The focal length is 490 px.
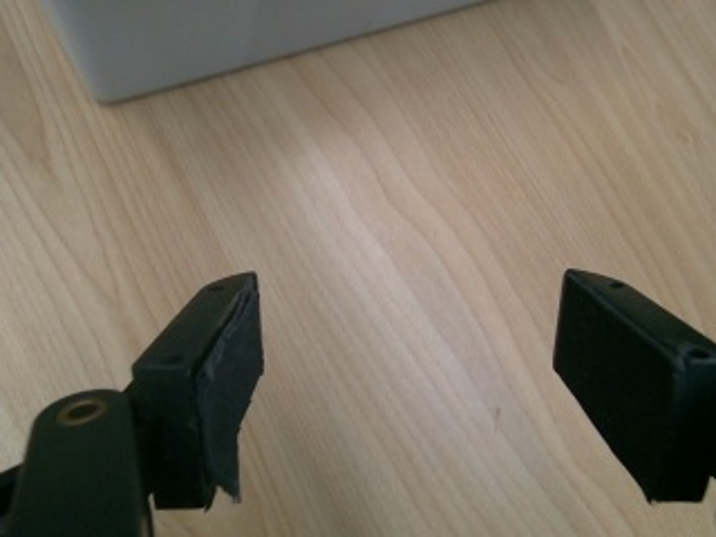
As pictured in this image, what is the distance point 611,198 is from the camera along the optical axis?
9.54 inches

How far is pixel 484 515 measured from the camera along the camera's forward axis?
18.6 cm

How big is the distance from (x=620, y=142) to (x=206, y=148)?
210 millimetres

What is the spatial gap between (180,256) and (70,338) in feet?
0.137

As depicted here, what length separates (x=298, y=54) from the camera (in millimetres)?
204

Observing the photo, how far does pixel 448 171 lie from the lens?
0.214m

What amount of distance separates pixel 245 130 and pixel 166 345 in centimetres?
13.5

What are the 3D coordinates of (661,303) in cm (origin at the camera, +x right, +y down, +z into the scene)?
(15.0, 1.7, 23.6)

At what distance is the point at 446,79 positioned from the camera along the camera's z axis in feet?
0.742

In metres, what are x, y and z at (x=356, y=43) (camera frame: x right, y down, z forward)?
(0.000, -0.100, 0.215)

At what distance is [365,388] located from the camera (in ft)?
0.599

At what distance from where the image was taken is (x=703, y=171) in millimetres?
272

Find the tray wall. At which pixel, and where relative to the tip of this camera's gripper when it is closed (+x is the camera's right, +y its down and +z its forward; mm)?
(222,39), offset (-60, -88, 61)

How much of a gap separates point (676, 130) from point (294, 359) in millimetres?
253

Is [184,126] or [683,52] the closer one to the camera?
[184,126]

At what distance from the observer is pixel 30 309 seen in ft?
0.496

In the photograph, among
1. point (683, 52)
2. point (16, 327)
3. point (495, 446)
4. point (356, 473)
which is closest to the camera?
point (16, 327)

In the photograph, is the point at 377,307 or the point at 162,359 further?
the point at 377,307
